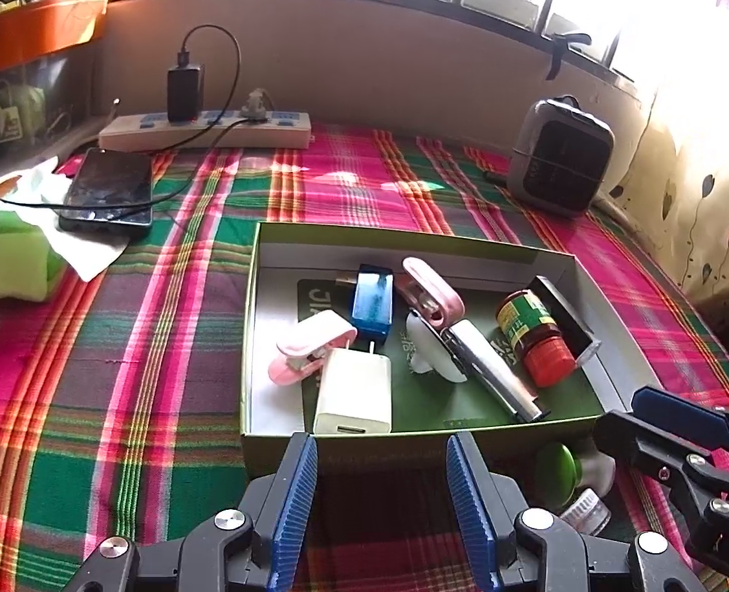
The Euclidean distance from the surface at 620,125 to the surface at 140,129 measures 73.9 cm.
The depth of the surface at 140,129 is 37.8 cm.
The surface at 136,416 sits 16.2 cm from the camera.
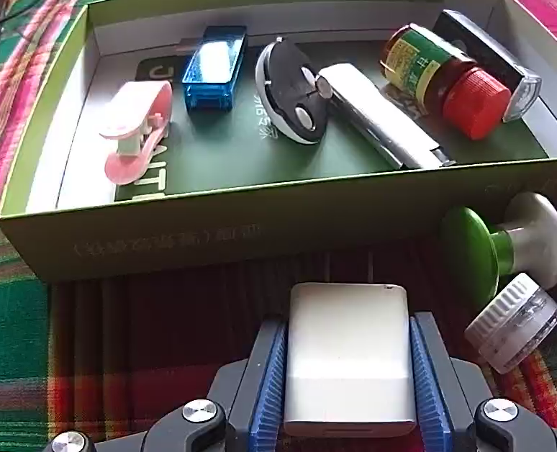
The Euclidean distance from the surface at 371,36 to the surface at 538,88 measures 9.8 cm.
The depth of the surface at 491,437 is 6.9 cm.
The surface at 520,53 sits 21.1 cm from the camera.
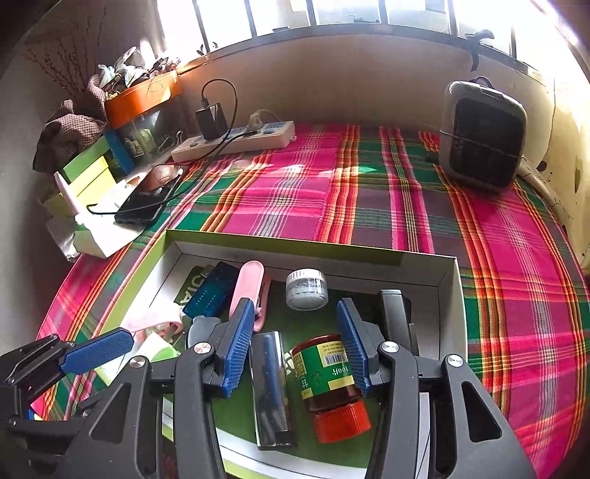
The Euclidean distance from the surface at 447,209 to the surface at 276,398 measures 23.5 cm.
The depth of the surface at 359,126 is 37.5 cm.
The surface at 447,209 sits 20.0 cm from the camera.
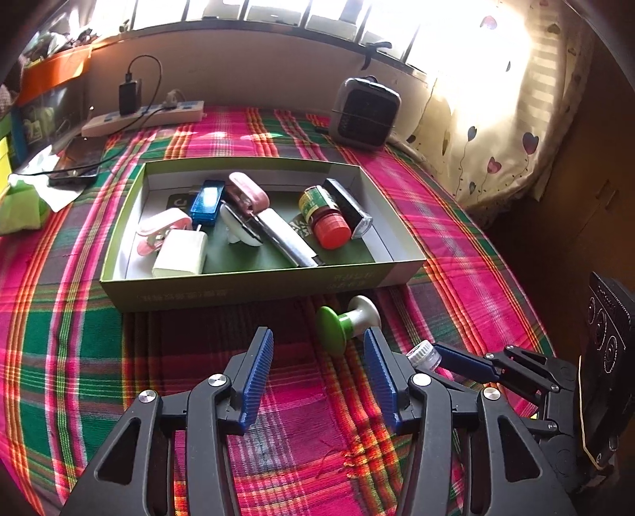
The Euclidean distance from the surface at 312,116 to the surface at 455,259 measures 45.3 cm.
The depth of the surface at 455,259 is 27.3 cm.
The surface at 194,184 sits 20.8 cm from the camera.
